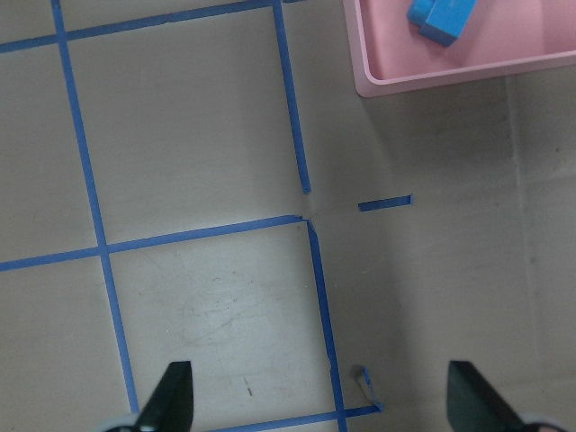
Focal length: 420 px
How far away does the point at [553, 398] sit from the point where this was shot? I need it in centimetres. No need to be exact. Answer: Seen from the camera, the point at [553, 398] lies at a depth of 51 cm.
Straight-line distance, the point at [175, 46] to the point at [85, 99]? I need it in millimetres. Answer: The point at [175, 46] and the point at [85, 99] sit about 116 mm from each other.
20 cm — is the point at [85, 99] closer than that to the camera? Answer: no
